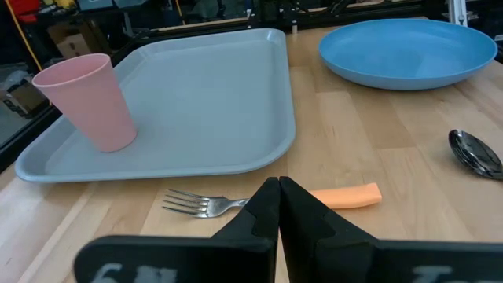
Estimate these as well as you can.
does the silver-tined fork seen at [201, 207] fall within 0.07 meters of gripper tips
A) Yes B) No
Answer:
B
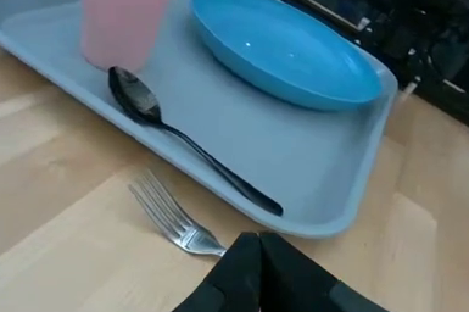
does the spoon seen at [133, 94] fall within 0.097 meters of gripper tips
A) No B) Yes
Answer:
A
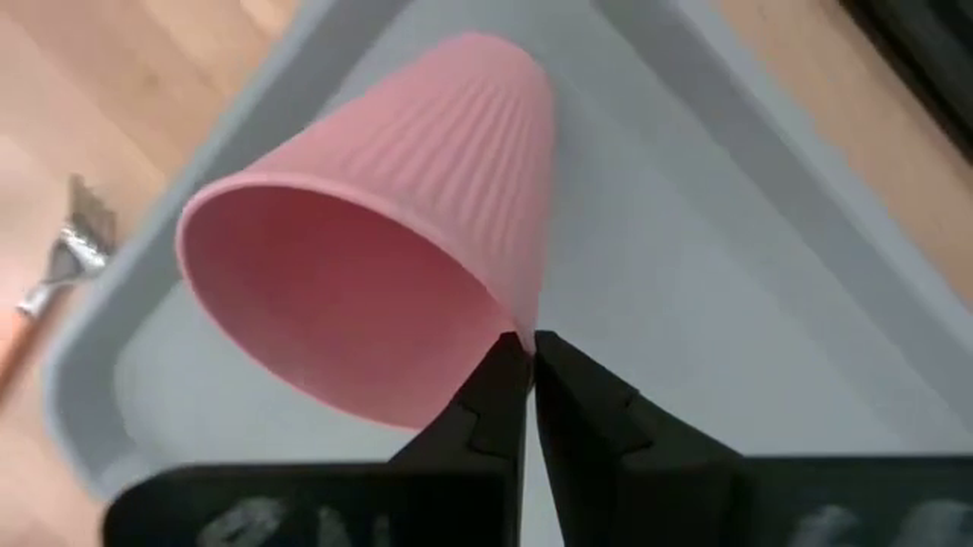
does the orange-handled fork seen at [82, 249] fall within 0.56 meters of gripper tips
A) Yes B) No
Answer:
A
